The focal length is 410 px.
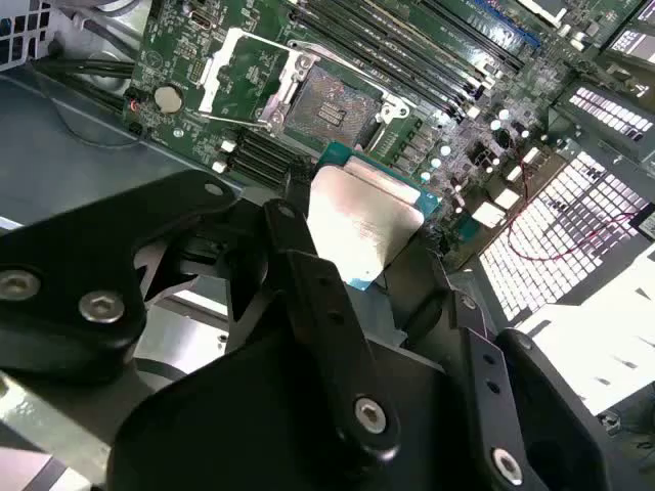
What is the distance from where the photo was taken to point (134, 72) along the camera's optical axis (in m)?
0.299

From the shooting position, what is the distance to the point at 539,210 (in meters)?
0.301

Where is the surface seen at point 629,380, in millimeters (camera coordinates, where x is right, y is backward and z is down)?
(395, -521, 177)

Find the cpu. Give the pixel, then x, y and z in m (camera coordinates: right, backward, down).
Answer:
[363, 215], at (0.014, -0.146, -0.010)

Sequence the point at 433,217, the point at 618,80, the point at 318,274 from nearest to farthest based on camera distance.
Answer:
the point at 318,274 < the point at 618,80 < the point at 433,217

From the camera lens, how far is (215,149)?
332 mm

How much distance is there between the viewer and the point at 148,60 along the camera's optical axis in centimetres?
29.3

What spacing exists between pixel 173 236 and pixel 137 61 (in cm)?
26.5

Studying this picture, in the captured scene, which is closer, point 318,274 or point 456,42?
point 318,274

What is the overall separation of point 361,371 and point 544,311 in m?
0.220

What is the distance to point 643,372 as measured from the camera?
0.511 m

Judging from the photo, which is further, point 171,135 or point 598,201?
point 171,135

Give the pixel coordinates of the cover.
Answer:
(217, 70)

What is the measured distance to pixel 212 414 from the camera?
0.058 metres

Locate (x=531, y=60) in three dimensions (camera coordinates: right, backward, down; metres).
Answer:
(0.147, -0.288, -0.131)

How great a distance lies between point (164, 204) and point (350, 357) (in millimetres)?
53

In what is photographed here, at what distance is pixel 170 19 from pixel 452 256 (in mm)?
287

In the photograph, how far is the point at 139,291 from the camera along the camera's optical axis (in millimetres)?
67

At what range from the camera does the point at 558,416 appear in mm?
91
